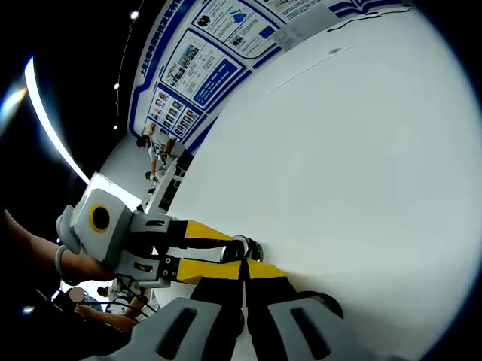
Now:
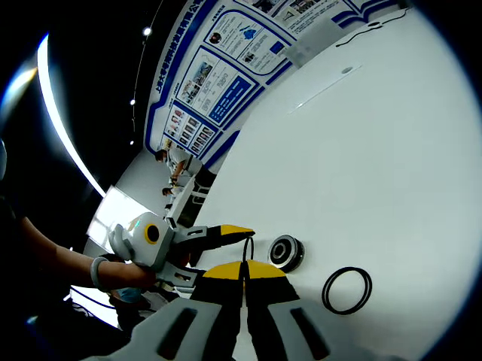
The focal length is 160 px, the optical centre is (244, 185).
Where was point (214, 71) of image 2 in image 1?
[200, 53]
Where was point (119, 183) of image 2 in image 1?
[103, 169]
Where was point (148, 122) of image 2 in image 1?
[132, 106]
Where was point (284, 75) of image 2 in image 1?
[272, 59]
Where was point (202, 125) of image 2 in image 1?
[187, 108]
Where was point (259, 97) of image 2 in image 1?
[245, 80]
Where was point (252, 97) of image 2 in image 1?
[238, 80]
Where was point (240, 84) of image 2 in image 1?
[226, 67]
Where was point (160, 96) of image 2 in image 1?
[145, 79]
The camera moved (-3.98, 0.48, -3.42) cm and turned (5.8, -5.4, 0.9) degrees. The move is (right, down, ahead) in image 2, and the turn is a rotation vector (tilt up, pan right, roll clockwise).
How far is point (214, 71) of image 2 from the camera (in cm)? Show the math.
Same point in image 1: (200, 53)
Lens distortion: too large to triangulate
Depth by eye ≈ 186.4 cm
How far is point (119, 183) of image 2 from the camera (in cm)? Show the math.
Same point in image 1: (103, 169)
Lens distortion: too large to triangulate
Depth by eye ≈ 364.1 cm
